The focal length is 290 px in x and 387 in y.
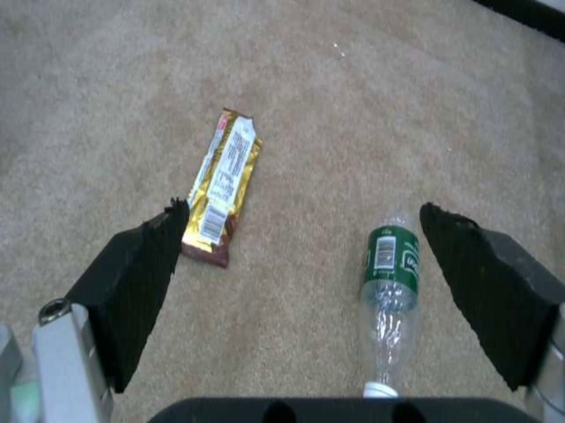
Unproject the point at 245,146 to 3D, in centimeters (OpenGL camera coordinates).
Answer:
(-5.4, 7.1, -40.8)

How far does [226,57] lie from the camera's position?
52.4 centimetres

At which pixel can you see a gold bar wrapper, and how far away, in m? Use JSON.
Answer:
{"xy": [223, 185], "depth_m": 0.363}

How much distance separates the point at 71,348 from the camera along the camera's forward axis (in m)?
0.061

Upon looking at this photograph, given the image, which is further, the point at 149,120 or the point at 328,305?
the point at 149,120

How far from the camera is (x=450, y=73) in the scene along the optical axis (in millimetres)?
636

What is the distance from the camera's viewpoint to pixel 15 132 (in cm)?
37.1

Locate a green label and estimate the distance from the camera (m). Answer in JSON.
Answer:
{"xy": [391, 277], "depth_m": 0.297}

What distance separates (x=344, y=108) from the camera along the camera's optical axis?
0.510 metres

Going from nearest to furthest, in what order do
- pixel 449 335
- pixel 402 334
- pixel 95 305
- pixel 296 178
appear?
pixel 95 305 < pixel 402 334 < pixel 449 335 < pixel 296 178

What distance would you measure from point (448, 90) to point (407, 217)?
0.319 meters

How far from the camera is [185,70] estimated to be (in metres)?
0.487

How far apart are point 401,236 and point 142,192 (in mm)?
314

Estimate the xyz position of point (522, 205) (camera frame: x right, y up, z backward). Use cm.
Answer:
(39.5, 1.0, -47.1)

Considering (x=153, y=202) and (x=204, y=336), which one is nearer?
(x=204, y=336)

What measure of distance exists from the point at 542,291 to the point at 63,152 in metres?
0.465

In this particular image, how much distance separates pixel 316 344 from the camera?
310 mm

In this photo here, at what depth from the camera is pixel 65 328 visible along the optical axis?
63 mm

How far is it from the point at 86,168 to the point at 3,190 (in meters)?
0.083
